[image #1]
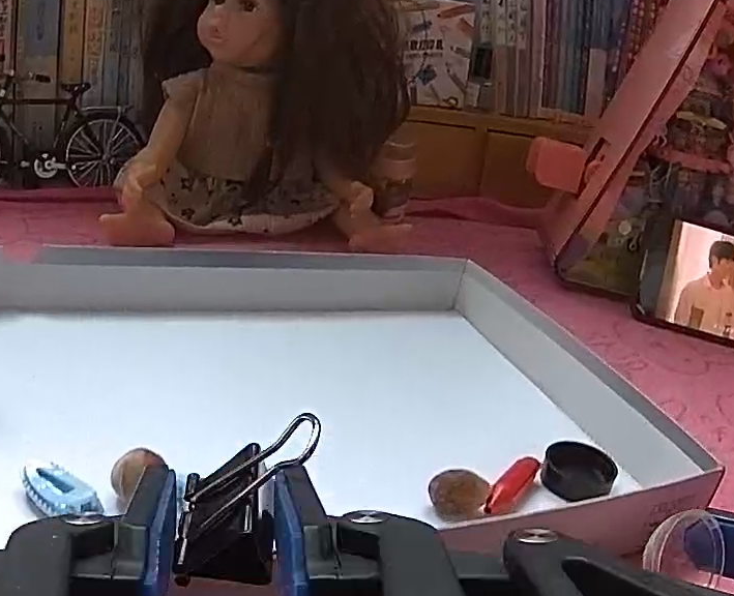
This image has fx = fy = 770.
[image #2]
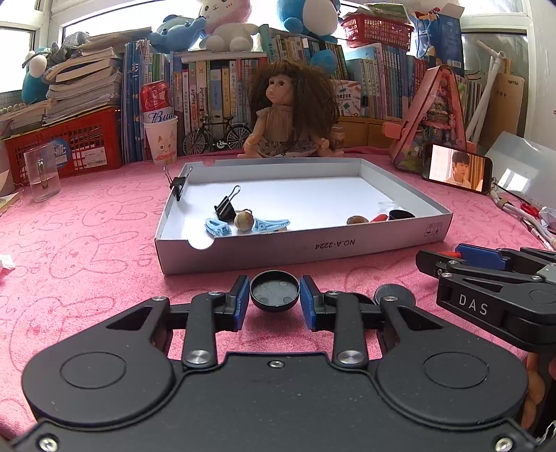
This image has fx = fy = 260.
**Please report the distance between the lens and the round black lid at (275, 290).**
~6.6 inches

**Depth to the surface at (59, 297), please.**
~6.2 inches

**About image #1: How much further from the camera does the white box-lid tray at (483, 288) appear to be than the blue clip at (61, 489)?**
~8.6 inches

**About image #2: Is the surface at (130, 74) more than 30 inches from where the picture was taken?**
no

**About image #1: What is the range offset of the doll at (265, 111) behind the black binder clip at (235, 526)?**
~14.8 inches

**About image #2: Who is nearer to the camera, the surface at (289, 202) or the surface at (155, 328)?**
the surface at (155, 328)

